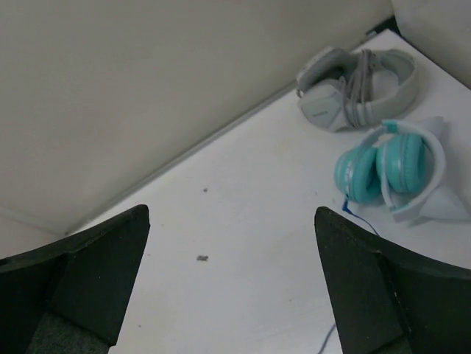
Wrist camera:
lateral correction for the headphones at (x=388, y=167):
right
